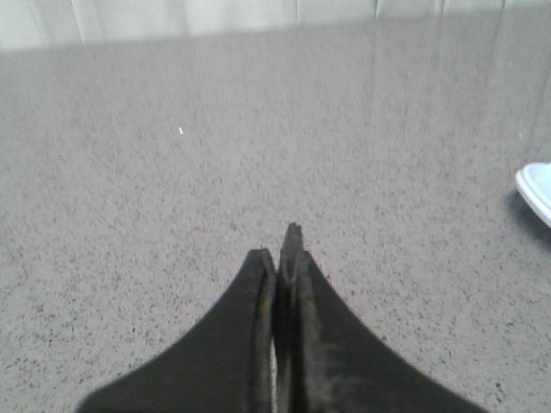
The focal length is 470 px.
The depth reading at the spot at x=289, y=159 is 42.6 cm.
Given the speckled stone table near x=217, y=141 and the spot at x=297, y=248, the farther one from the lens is the speckled stone table near x=217, y=141.
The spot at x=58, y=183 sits 42.4 cm from the camera.
